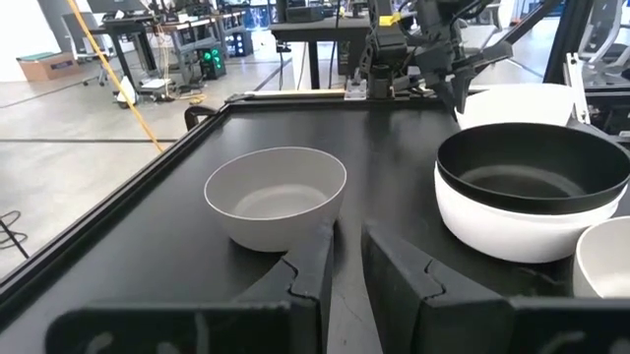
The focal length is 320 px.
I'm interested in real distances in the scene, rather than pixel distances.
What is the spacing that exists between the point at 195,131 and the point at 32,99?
19.681 feet

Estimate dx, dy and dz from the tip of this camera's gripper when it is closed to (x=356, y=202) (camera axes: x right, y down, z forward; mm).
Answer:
(43, 10, 321)

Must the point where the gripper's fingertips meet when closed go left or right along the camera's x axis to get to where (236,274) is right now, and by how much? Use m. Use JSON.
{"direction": "left", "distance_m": 0.095}

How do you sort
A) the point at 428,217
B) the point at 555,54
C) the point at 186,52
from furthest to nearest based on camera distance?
1. the point at 186,52
2. the point at 555,54
3. the point at 428,217

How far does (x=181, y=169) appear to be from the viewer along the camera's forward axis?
547mm

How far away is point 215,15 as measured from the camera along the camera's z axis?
202.11 inches

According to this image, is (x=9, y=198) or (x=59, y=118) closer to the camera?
(x=9, y=198)

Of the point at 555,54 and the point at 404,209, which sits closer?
the point at 404,209

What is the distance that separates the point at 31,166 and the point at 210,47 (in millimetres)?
3121

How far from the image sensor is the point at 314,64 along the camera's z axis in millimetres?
1853

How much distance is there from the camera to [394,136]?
1.990 ft

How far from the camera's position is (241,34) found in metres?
5.70

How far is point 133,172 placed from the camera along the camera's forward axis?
8.530 feet

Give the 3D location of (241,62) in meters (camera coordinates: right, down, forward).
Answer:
(-1.379, -2.147, 5.776)

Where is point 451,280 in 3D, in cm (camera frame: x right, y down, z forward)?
(2.7, 2.0, 6.4)

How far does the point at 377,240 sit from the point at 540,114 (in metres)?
0.55

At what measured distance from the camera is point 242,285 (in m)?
0.32

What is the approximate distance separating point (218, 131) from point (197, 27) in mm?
5200

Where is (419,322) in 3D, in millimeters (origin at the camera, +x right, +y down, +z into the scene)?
(20, 27, 61)

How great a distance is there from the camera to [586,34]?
2.163ft

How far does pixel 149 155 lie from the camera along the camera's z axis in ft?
9.41

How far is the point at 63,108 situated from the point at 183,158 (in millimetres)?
5088

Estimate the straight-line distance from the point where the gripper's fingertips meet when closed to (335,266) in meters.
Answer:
0.23

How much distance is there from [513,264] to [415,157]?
9.56 inches

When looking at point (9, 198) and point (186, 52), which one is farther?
point (186, 52)

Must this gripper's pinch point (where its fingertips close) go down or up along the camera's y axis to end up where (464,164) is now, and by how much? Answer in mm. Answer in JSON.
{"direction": "up", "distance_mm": 39}

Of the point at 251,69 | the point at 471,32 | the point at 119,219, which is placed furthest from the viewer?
the point at 251,69
